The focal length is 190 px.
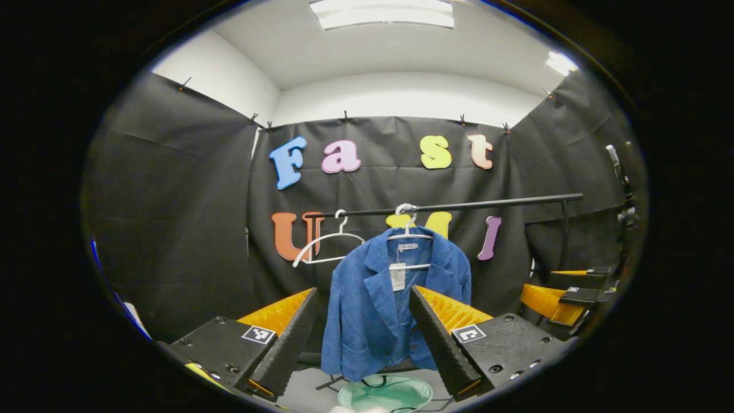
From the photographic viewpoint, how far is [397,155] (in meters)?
0.946

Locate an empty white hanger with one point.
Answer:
[328,244]

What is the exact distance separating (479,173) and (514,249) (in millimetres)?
523

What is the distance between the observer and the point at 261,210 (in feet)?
2.968

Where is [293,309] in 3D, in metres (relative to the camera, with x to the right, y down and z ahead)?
(-0.051, 0.079, 0.105)

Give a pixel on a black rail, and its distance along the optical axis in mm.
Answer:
(459, 206), 364 mm

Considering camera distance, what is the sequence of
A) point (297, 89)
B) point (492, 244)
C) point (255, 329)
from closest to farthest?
point (255, 329) < point (492, 244) < point (297, 89)

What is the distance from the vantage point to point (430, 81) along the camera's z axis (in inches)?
54.13

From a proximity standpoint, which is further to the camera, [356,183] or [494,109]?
[494,109]

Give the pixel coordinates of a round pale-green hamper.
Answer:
[385,393]

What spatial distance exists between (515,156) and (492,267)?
0.789 metres

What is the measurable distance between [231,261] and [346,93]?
1.827 meters

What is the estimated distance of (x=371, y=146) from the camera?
97.3 cm

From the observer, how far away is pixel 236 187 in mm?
814

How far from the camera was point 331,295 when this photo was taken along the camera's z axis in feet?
1.318

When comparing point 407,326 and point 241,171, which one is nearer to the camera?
point 407,326

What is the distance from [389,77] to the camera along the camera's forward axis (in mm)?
1422

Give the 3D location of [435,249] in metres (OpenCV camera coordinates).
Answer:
(0.176, 0.109, 0.435)

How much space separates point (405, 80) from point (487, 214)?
1675 millimetres

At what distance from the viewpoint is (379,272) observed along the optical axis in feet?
1.291

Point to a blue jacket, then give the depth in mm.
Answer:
[378, 292], 374 mm
